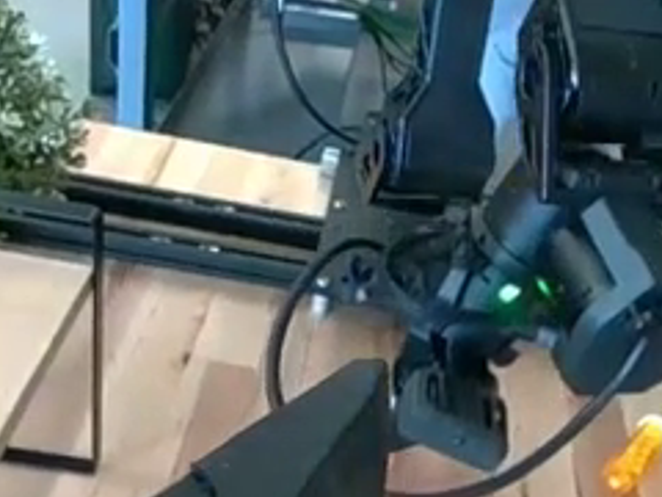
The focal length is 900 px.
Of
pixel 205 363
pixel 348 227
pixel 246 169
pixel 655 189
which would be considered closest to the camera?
pixel 655 189

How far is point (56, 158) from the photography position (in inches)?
22.53

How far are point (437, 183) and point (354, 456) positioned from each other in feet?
1.808

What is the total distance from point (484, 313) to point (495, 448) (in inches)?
2.82

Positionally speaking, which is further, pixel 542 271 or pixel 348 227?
pixel 348 227

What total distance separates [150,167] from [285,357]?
242 millimetres

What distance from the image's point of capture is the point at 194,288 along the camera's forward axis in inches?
27.08

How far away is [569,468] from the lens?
582mm

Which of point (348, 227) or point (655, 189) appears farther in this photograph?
point (348, 227)

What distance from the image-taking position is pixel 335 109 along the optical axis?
244.1cm

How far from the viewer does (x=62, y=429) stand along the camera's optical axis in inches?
22.28

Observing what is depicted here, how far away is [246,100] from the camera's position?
94.26 inches

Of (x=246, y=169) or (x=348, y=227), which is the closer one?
(x=348, y=227)

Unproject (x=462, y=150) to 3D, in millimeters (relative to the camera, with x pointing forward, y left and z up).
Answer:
(615, -92, 68)

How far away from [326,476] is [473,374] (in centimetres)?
41.2

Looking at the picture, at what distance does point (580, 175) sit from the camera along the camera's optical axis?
0.410 metres

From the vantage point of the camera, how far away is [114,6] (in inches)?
83.19

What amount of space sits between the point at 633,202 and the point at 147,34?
146.0 centimetres

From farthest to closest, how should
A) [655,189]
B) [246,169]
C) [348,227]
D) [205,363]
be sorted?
[246,169]
[348,227]
[205,363]
[655,189]

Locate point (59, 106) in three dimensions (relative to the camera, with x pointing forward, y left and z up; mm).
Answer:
(563, 155, 84)

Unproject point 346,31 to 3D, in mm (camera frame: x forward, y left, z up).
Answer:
(2613, -53, 624)

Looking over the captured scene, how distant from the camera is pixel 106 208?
73.1cm

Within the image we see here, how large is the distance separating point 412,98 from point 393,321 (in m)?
0.171
